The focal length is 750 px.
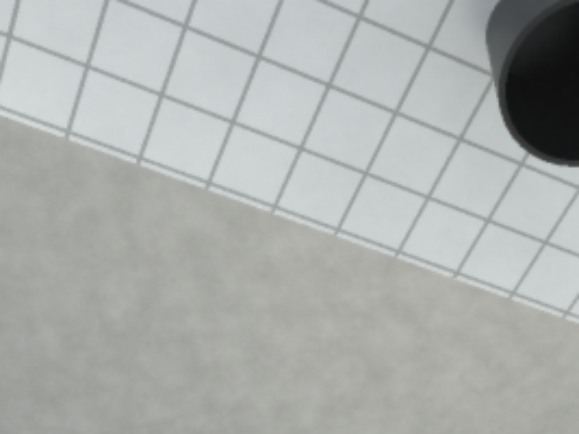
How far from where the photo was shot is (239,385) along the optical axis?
62.39 inches

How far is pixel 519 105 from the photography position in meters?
0.345

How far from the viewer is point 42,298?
4.890ft

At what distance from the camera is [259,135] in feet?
1.324

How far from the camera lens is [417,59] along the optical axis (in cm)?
38.0
